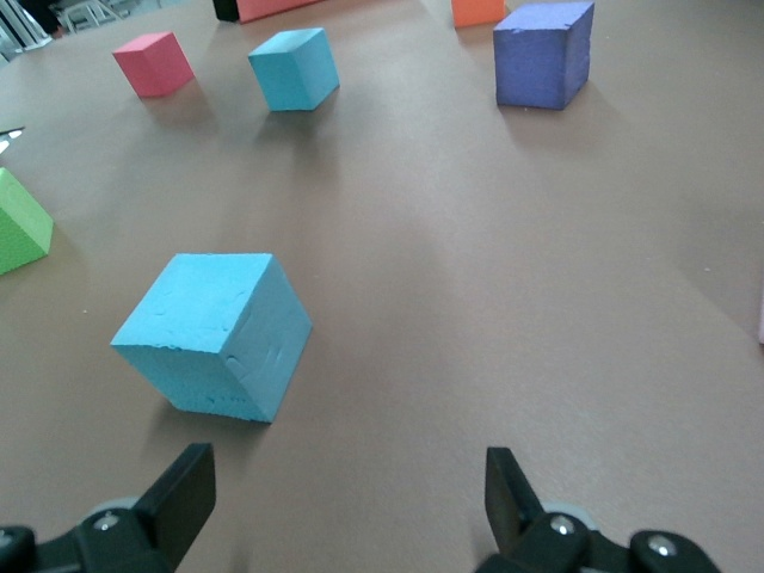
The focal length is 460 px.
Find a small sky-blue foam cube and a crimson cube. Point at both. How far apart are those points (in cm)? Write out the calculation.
Small sky-blue foam cube: pixel (295, 72), depth ≈ 45.3 cm
Crimson cube: pixel (152, 60), depth ≈ 59.1 cm
Gap across the image ≈ 22.8 cm
Depth gap = 59.1 - 45.3 = 13.8 cm
Straight-line distance = √(gap across the image² + depth gap²) = √(22.8² + 13.8²) = 26.7 cm
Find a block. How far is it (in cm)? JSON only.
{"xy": [216, 334], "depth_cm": 19.3}
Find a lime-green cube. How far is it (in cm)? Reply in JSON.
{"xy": [25, 221], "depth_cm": 38.0}
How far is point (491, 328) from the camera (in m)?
0.239
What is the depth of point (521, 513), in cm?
11.3
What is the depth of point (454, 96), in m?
0.435
